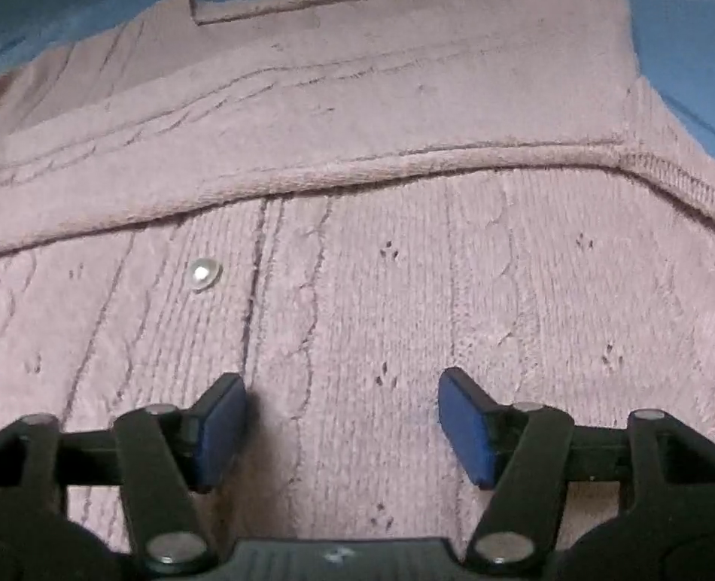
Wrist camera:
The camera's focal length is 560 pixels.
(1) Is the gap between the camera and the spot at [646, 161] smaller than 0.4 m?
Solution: Yes.
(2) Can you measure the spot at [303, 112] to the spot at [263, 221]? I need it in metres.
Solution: 0.056
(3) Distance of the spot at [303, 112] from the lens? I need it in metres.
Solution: 0.231
